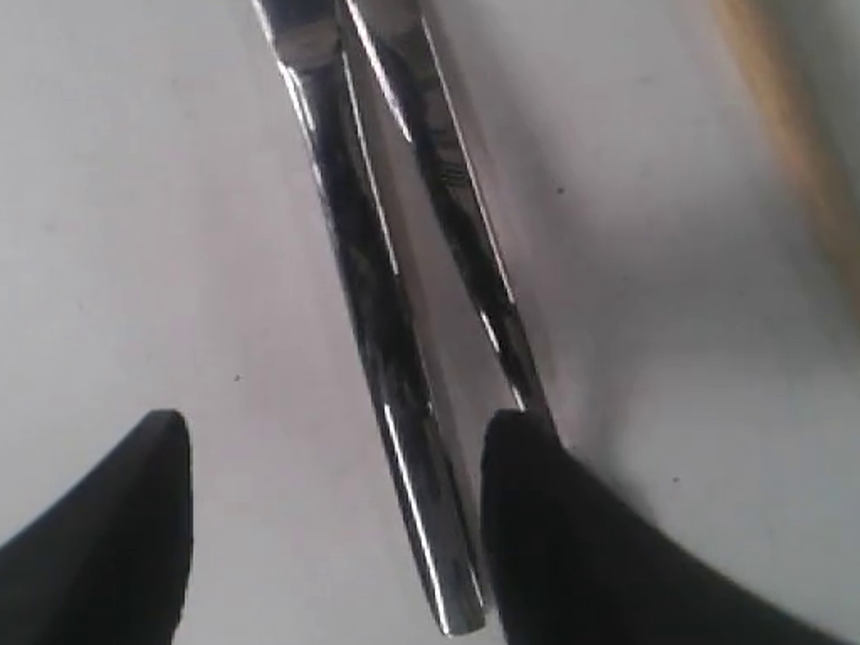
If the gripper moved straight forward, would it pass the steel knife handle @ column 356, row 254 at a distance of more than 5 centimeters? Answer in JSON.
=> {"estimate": false}
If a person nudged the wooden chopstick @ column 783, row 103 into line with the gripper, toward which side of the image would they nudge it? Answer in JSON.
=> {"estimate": "left"}
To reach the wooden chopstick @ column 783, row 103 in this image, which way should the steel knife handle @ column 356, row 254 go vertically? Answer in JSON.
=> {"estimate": "up"}
